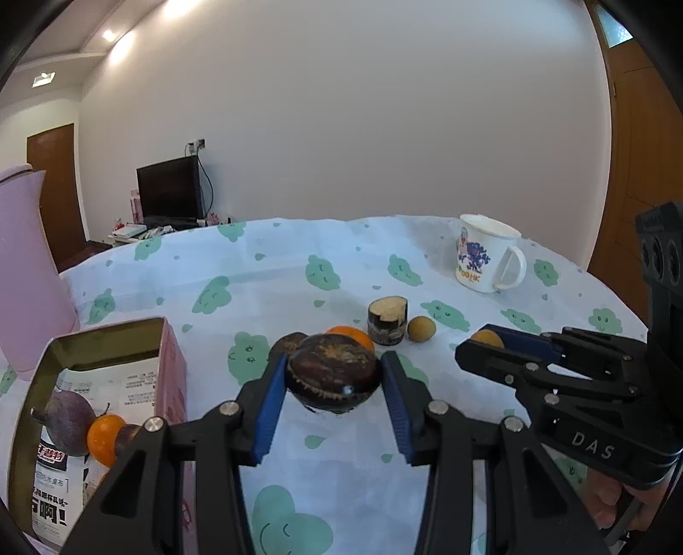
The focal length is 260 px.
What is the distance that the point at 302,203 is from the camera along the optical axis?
4.534ft

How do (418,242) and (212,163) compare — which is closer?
(418,242)

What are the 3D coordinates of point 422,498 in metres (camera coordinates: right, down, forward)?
(0.054, 0.125, 0.116)

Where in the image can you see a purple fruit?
(68, 422)

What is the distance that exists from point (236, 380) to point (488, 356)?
184 mm

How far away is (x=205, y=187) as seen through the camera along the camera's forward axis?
1524 mm

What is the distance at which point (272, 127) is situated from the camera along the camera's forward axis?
1219mm

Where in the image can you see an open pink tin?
[51, 384]

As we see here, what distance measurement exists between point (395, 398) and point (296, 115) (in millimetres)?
1466

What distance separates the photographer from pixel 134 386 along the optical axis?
0.547ft

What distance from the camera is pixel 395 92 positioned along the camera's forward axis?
951 mm

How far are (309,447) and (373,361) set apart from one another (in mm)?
87

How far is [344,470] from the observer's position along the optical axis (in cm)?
13.6

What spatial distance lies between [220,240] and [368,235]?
0.219 m

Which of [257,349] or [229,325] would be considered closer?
[257,349]

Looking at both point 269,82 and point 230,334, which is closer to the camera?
point 230,334

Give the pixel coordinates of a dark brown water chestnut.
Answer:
[332,372]

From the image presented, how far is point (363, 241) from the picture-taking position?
1.265 ft

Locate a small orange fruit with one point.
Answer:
[104,439]

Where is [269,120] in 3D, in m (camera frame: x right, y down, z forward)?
(-0.362, -0.961, 1.200)

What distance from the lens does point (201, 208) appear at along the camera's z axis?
1514mm
